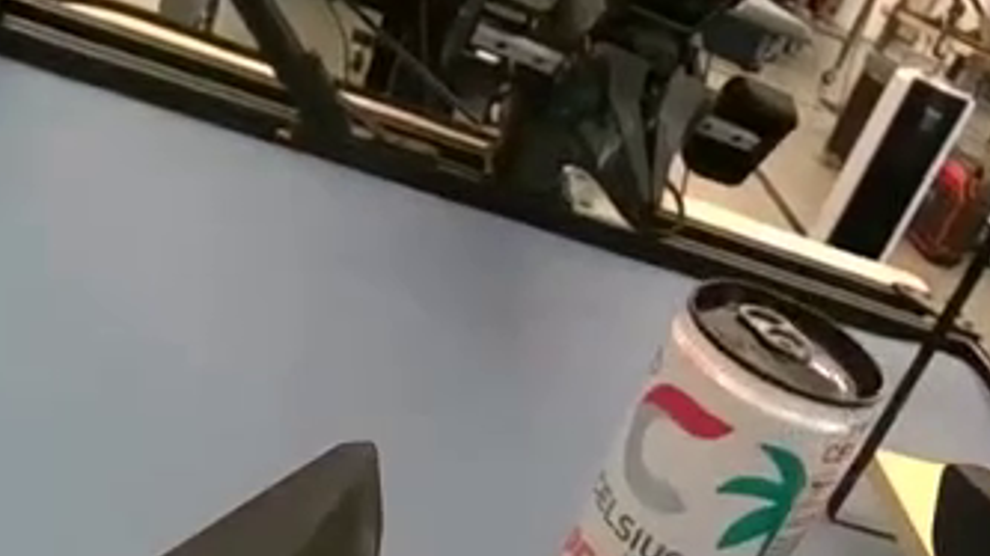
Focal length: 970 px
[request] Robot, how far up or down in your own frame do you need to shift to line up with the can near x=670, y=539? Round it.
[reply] Jog 8 centimetres down.
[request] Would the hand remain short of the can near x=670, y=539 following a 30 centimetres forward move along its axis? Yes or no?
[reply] No
